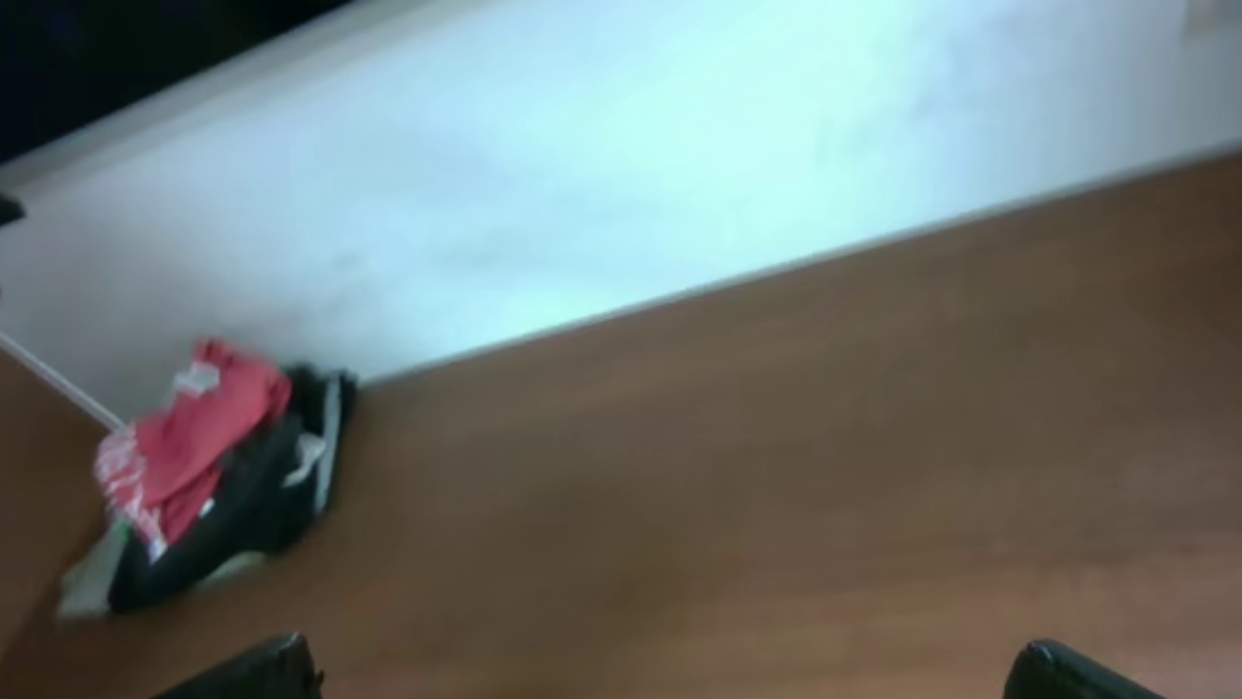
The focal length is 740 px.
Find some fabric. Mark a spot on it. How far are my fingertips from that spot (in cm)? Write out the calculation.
Where the fingertips would meet: at (659, 674), depth ≈ 9.5 cm
Fabric: at (157, 464), depth ≈ 79.3 cm
Ahead = object depth - fingertip depth = 79.3 - 9.5 = 69.8 cm
Right of the fingertips ≈ -54.8 cm
Down from the fingertips ≈ 3.1 cm
Distance = √(ahead² + right² + down²) = √(69.8² + (-54.8)² + 3.1²) = 88.8 cm
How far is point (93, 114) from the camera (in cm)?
76.2
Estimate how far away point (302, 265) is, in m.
0.859
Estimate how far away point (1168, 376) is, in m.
0.568
